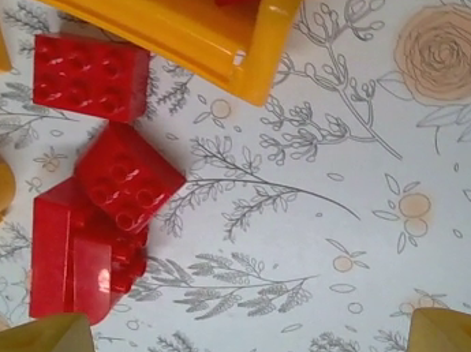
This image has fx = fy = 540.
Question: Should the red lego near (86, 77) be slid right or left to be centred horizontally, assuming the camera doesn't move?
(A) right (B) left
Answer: (A) right

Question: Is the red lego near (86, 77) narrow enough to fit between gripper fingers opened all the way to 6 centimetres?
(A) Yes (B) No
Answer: (A) Yes

